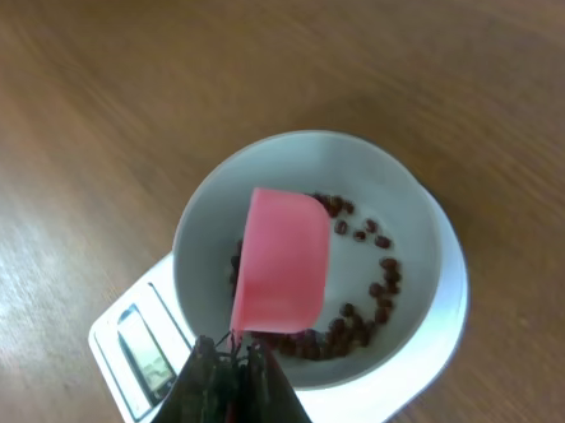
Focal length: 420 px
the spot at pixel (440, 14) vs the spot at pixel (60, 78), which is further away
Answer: the spot at pixel (60, 78)
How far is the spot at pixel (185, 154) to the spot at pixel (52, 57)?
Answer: around 0.234 m
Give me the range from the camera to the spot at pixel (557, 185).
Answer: around 0.257 m
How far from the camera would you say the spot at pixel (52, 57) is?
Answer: around 0.429 m
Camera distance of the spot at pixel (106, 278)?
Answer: around 0.301 m
